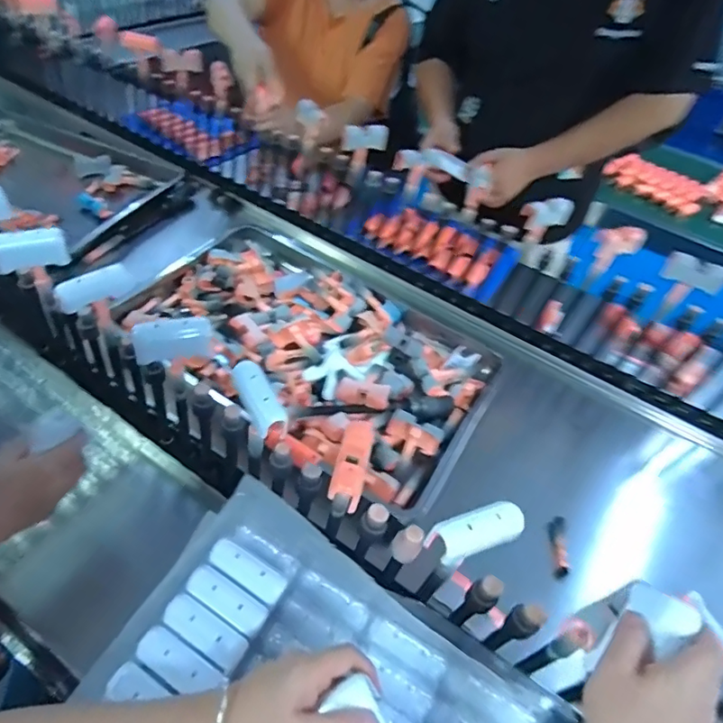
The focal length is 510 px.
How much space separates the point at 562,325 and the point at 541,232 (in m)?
0.191

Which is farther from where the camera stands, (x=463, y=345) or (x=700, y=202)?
(x=700, y=202)

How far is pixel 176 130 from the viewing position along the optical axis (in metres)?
1.185

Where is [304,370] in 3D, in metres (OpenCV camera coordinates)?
(-0.094, 0.014, 0.811)

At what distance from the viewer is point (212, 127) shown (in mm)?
1119

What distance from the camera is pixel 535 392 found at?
1082 millimetres

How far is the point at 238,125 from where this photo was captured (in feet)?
3.531

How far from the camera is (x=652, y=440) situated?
3.247 ft

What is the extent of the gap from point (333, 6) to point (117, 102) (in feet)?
1.819

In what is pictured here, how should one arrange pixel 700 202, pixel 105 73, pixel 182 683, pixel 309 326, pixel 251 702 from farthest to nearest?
pixel 700 202 → pixel 105 73 → pixel 309 326 → pixel 182 683 → pixel 251 702

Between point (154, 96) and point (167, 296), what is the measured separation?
23.05 inches

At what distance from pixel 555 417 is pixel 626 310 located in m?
0.254

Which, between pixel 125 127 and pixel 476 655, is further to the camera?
pixel 125 127

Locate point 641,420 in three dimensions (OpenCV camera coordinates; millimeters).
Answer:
(502, 108, 990)

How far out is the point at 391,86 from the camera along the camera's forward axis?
127.3cm

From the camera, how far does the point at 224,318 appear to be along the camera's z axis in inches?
33.91

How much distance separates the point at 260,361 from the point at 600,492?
688 mm

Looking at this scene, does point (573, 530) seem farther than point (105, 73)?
No

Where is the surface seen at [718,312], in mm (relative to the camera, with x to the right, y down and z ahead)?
(537, -74, 842)

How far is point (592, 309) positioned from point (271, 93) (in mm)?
726

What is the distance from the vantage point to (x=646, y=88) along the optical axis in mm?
1006

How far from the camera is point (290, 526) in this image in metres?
0.508

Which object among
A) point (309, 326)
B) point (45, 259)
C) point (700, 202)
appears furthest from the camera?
point (700, 202)
